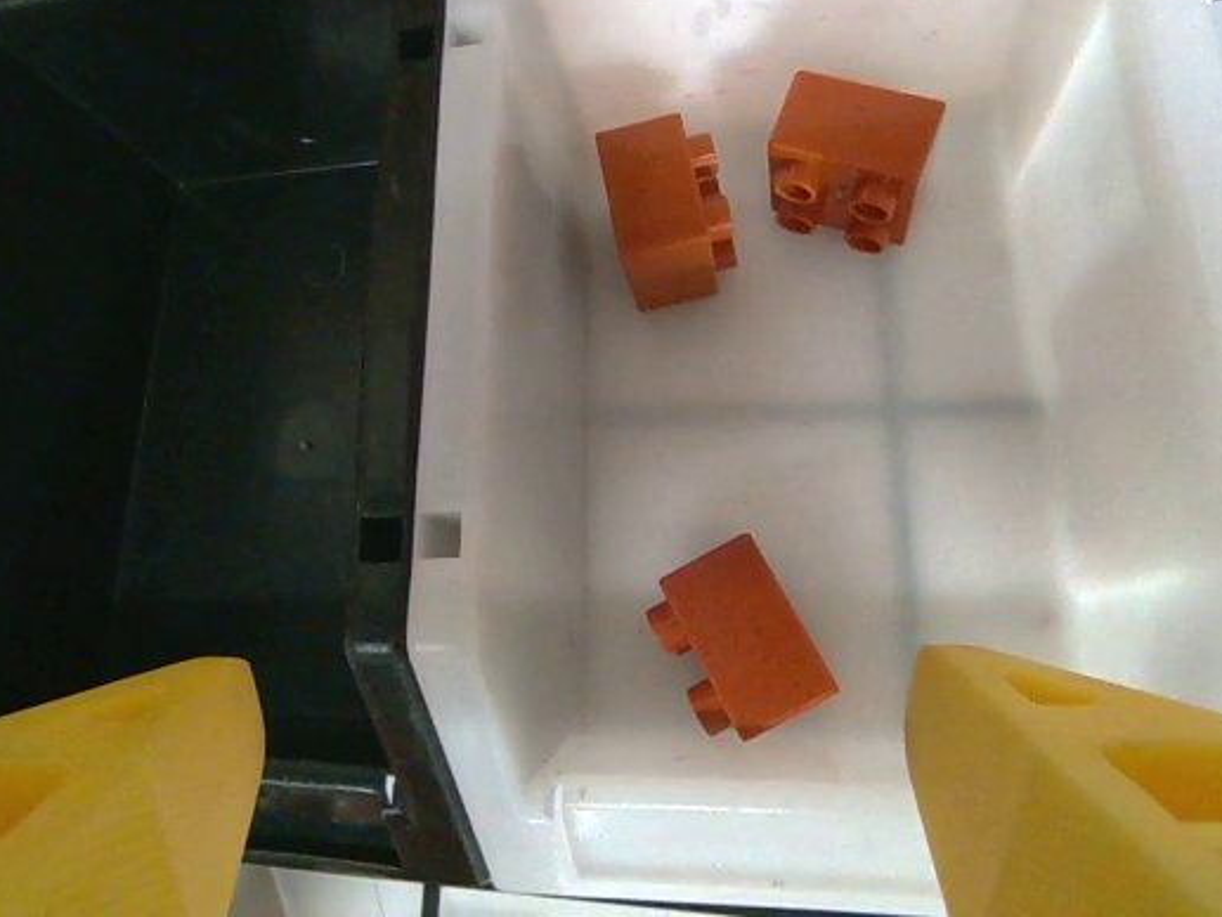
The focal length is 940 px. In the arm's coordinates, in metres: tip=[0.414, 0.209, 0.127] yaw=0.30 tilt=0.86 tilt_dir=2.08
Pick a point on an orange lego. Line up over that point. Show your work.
Orange lego: at (729, 610)
Where the gripper would land: (685, 713)
Error right in the picture ≈ 0.009 m
Error up in the picture ≈ 0.017 m
Picture right, in the arm's axes = (cos(yaw), sin(yaw)) = (cos(0.30), sin(0.30)) = (0.955, 0.296)
Picture up, in the arm's axes = (-sin(yaw), cos(yaw)) = (-0.296, 0.955)
Move = error right · picture right + error up · picture up = 0.009 · (0.955, 0.296) + 0.017 · (-0.296, 0.955) = (0.004, 0.019) m
Goal = tip + move = (0.414, 0.209) + (0.004, 0.019) = (0.418, 0.228) m
Distance to move = √(0.004² + 0.019²) = 0.019 m
Lined up already (within 0.02 m)? 0.019 < 0.02, so yes
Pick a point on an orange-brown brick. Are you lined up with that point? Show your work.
Orange-brown brick: at (849, 147)
Where the gripper would land: (685, 713)
Error right in the picture ≈ 0.042 m
Error up in the picture ≈ 0.107 m
Picture right, in the arm's axes = (cos(yaw), sin(yaw)) = (cos(0.30), sin(0.30)) = (0.955, 0.296)
Picture up, in the arm's axes = (-sin(yaw), cos(yaw)) = (-0.296, 0.955)
Move = error right · picture right + error up · picture up = 0.042 · (0.955, 0.296) + 0.107 · (-0.296, 0.955) = (0.008, 0.115) m
Goal = tip + move = (0.414, 0.209) + (0.008, 0.115) = (0.422, 0.324) m
Distance to move = √(0.008² + 0.115²) = 0.115 m
Lined up (within 0.02 m)? 0.115 ≥ 0.02, so no
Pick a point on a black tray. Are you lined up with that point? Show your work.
Black tray: at (119, 431)
Where the gripper would land: (685, 713)
Error right in the picture ≈ -0.137 m
Error up in the picture ≈ 0.066 m
Picture right, in the arm's axes = (cos(yaw), sin(yaw)) = (cos(0.30), sin(0.30)) = (0.955, 0.296)
Picture up, in the arm's axes = (-sin(yaw), cos(yaw)) = (-0.296, 0.955)
Move = error right · picture right + error up · picture up = -0.137 · (0.955, 0.296) + 0.066 · (-0.296, 0.955) = (-0.150, 0.022) m
Goal = tip + move = (0.414, 0.209) + (-0.150, 0.022) = (0.264, 0.231) m
Distance to move = √((-0.150)² + 0.022²) = 0.152 m
Lined up (within 0.02 m)? 0.152 ≥ 0.02, so no
